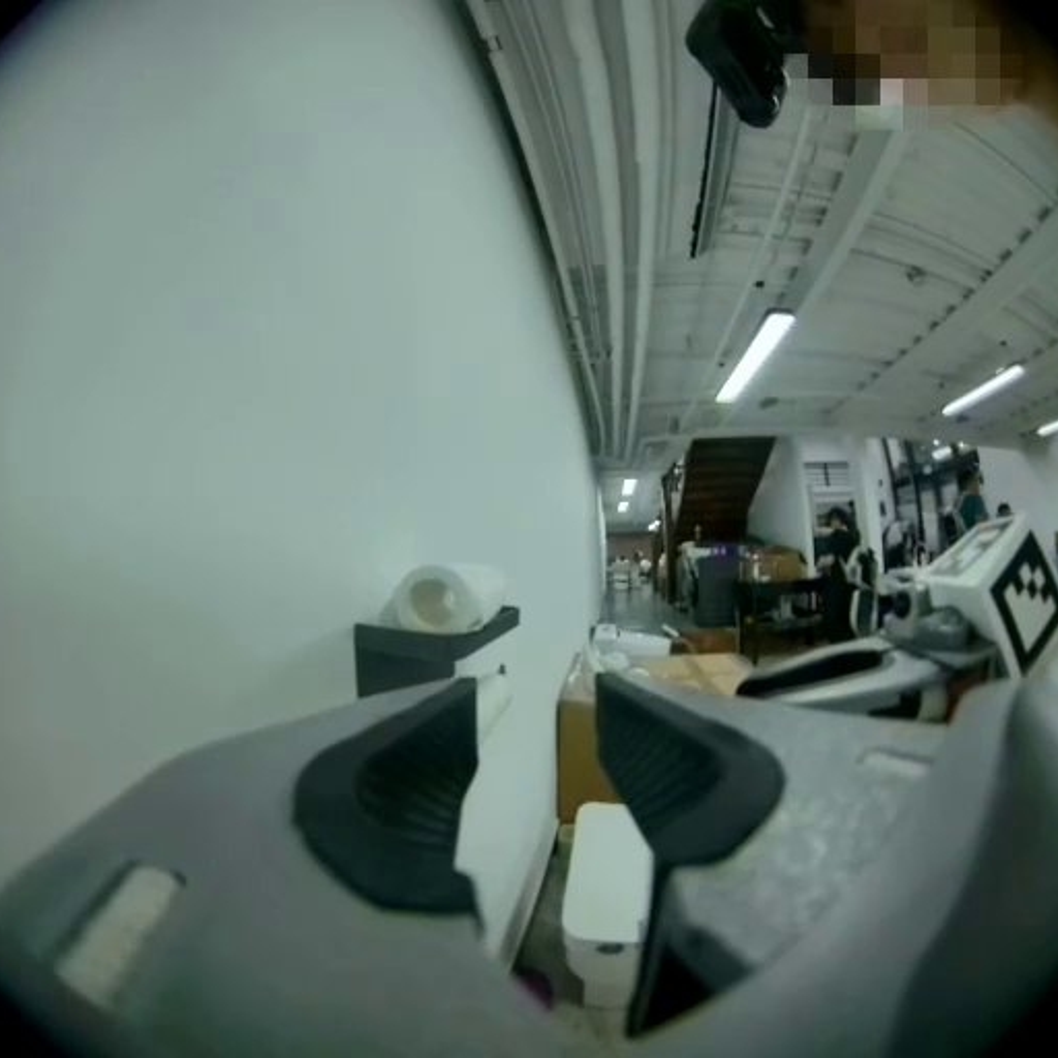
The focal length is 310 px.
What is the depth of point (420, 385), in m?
0.332
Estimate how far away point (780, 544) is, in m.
3.369
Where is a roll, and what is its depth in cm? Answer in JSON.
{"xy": [445, 600], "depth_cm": 22.5}
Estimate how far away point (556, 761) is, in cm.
97.5
